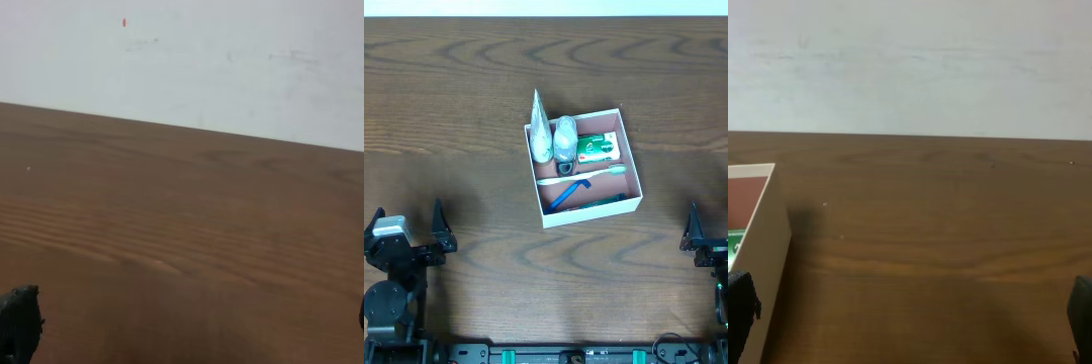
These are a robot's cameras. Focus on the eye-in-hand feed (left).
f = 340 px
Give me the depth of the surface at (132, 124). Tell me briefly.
The distance between the lens and the surface at (132, 124) is 24.5 in.
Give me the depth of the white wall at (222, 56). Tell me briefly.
The distance between the lens and the white wall at (222, 56) is 21.7 in.
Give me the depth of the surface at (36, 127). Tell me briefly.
The distance between the lens and the surface at (36, 127) is 23.0 in.
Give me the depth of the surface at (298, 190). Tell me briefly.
The distance between the lens and the surface at (298, 190) is 18.5 in.
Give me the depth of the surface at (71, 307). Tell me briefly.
The distance between the lens and the surface at (71, 307) is 11.3 in.
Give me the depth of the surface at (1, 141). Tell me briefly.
The distance between the lens and the surface at (1, 141) is 20.9 in.
